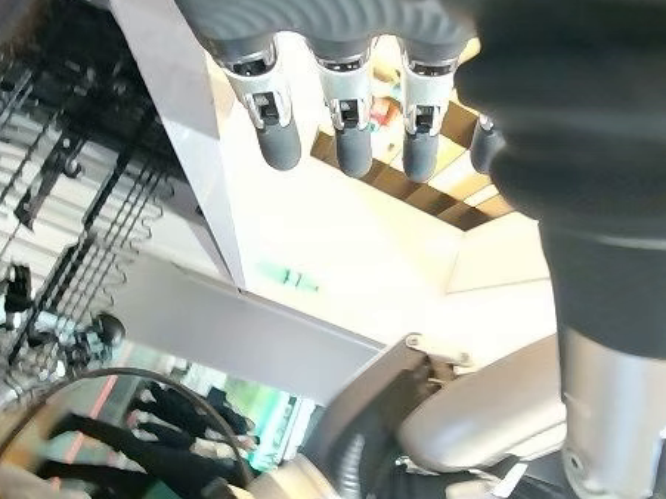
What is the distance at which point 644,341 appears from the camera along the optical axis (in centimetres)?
8.4

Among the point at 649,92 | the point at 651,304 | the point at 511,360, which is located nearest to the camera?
the point at 649,92

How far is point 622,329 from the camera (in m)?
0.084

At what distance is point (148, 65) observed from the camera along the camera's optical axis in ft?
0.923

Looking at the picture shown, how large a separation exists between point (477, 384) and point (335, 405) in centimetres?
7.8

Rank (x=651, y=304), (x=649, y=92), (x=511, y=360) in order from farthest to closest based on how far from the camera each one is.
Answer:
(x=511, y=360), (x=651, y=304), (x=649, y=92)

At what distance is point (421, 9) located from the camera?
8.4 centimetres

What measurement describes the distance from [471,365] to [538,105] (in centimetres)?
24.7

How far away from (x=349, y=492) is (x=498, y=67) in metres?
0.225

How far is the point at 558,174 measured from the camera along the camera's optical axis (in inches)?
2.49

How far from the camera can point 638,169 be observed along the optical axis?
56 mm

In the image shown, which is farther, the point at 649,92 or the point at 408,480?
the point at 408,480

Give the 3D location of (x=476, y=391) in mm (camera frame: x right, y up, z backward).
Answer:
(78, -78, -241)

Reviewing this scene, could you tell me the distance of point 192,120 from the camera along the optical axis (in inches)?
13.51

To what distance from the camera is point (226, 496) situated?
21.6cm

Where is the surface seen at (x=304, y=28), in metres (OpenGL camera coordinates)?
(-0.005, 0.042, -0.091)

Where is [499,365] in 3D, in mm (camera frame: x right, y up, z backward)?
(92, -64, -244)

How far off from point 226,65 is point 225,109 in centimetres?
24.2

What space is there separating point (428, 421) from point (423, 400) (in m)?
0.012

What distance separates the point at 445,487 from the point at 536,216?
239 millimetres

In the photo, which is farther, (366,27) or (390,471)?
(390,471)

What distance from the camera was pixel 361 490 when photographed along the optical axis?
23.4 centimetres

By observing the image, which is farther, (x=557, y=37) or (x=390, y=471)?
(x=390, y=471)
